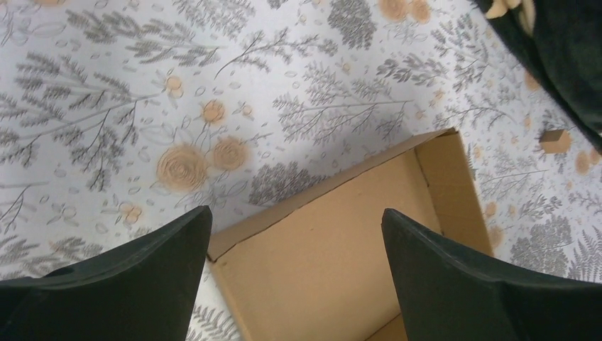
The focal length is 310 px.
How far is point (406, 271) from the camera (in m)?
0.115
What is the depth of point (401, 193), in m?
0.346
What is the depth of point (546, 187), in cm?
46.0
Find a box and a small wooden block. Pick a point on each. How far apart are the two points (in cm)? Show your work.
Box: pixel (302, 271), depth ≈ 29.7 cm
Small wooden block: pixel (554, 141), depth ≈ 43.2 cm
Gap across the image ≈ 38.8 cm
Depth gap = 43.2 − 29.7 = 13.5 cm
Straight-line distance = √(gap across the image² + depth gap²) = √(38.8² + 13.5²) = 41.1 cm
